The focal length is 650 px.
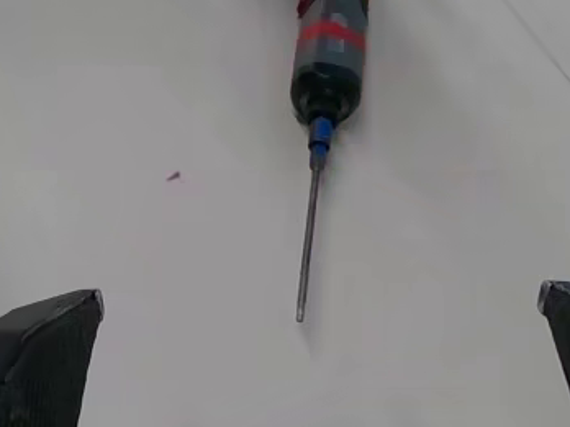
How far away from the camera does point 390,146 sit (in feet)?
1.000

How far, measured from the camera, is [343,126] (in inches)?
12.13

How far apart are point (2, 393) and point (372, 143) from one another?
255 millimetres

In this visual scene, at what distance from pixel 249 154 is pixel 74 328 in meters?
0.205

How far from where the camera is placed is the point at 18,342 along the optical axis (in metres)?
0.071

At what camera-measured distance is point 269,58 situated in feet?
1.075

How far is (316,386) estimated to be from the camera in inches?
8.98

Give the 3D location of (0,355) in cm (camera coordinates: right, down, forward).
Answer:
(-3.1, 1.6, 6.9)

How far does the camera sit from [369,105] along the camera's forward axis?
12.58 inches

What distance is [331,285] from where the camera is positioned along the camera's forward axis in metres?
0.254

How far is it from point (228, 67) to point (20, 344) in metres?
0.261

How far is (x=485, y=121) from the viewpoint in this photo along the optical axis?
32.6 centimetres

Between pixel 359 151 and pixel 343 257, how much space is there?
60mm

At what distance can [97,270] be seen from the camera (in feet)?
0.796

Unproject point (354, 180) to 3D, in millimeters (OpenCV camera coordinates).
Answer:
(30, -14, 289)

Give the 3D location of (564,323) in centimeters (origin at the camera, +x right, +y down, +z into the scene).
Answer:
(4.2, 1.6, 9.7)
